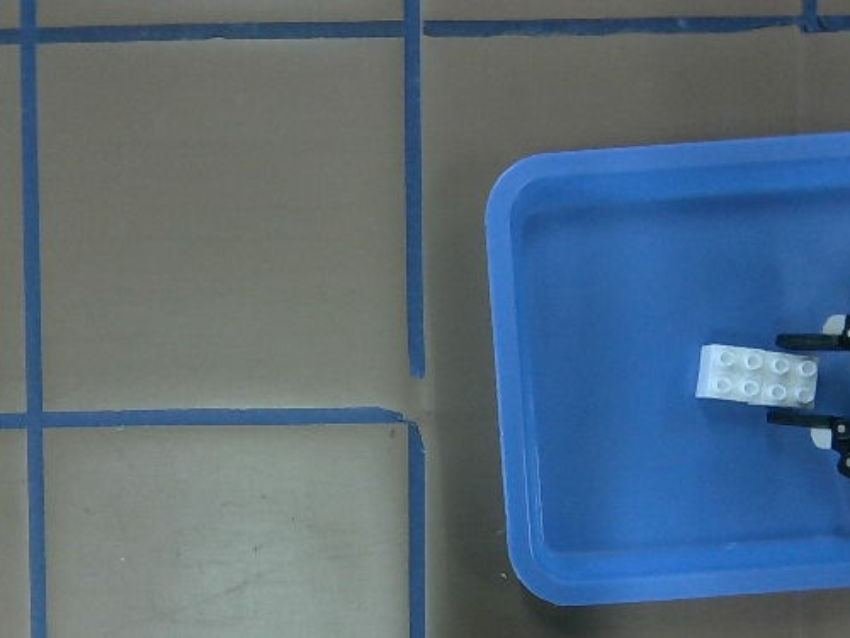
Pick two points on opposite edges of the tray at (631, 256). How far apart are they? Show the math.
Real size ≈ 25.9 cm
Edge pixels: (717, 143), (747, 593)
Size in pixels = √((747 − 717)² + (593 − 143)²) = 451 px
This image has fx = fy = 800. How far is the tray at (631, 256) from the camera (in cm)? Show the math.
Depth = focal length × real size ÷ size in pixels = 800 × 25.9 ÷ 451 = 45.9 cm
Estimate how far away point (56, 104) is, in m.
0.468
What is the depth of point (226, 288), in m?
0.479
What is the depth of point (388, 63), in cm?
46.4
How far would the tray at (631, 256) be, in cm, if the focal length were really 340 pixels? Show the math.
Depth = focal length × real size ÷ size in pixels = 340 × 25.9 ÷ 451 = 19.5 cm
